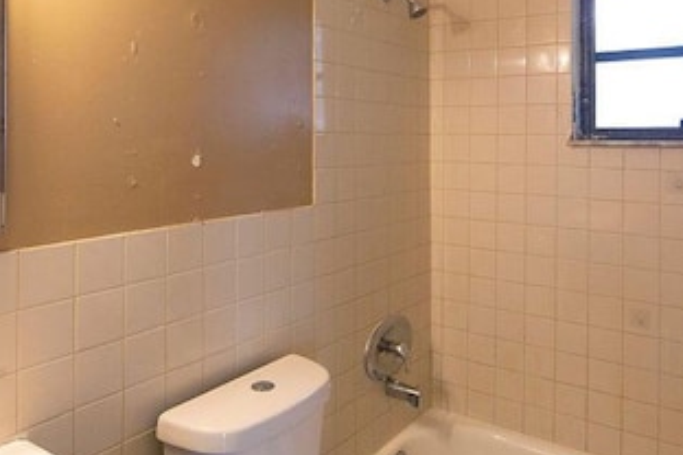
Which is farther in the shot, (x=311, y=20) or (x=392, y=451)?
(x=392, y=451)

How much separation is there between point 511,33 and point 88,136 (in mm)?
1628

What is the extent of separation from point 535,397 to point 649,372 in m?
0.41

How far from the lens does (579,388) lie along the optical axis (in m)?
2.22

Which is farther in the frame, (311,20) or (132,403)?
(311,20)

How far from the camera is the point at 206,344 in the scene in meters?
1.48

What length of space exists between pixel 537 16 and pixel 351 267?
1.16 m

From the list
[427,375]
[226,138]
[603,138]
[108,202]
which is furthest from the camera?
[427,375]

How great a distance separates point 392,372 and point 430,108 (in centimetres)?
105

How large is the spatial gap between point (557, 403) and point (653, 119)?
1089 mm

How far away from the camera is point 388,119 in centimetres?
213

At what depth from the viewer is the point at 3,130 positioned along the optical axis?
1038mm

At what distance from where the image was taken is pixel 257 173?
1.60 meters

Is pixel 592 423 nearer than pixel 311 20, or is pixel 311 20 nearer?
pixel 311 20

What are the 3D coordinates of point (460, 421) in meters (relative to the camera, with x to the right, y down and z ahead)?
(0.46, 0.74, 2.40)

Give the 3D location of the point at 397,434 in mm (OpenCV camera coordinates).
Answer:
(206, 754, 2292)

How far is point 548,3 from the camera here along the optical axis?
209cm

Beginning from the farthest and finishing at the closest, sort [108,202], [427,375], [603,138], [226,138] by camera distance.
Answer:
[427,375]
[603,138]
[226,138]
[108,202]

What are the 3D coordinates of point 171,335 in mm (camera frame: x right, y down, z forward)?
(-395, 243, 1396)

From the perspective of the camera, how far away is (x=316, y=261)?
183 cm

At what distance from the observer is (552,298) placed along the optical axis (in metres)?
2.23

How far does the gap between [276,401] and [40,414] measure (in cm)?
49

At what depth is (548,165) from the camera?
2.18 m
